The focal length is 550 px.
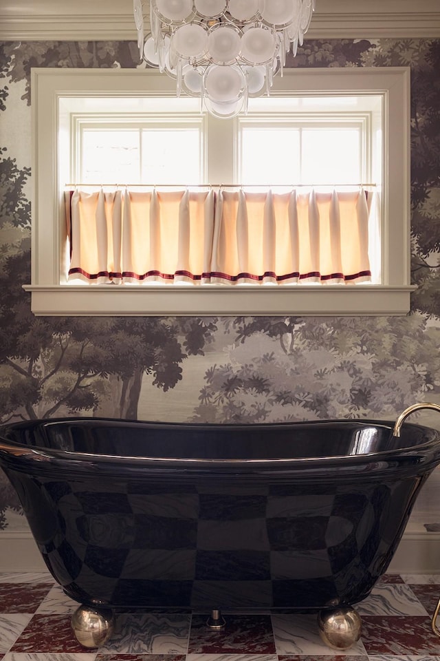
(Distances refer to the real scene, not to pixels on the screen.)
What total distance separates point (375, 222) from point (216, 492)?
166 centimetres

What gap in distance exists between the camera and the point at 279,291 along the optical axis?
2545mm

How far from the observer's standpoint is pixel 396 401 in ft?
8.36

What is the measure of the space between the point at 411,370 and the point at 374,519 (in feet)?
3.37

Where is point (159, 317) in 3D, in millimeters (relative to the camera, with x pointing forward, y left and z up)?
(2564, 281, 63)

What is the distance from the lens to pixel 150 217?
2.64 m

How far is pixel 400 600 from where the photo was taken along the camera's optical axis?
2.19 meters

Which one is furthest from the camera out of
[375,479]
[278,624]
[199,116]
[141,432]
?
[199,116]

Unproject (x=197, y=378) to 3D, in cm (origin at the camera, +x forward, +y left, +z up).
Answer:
(256, 10, -22)

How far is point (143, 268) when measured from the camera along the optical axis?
2732mm

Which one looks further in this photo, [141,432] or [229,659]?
[141,432]

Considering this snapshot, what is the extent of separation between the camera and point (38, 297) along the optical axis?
255cm

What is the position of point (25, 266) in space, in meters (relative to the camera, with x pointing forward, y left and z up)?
(2.58, 0.92, 0.30)

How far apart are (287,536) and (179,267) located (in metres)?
1.40

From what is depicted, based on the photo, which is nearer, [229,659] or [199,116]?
[229,659]

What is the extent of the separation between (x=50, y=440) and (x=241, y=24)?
1.65 metres

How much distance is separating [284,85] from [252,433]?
158 cm

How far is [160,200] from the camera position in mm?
2686

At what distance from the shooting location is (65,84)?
255 cm

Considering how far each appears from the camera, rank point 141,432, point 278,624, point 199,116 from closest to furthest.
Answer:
point 278,624
point 141,432
point 199,116

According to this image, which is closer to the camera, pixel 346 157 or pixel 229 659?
pixel 229 659

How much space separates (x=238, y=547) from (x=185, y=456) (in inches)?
26.5

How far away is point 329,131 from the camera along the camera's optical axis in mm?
2844
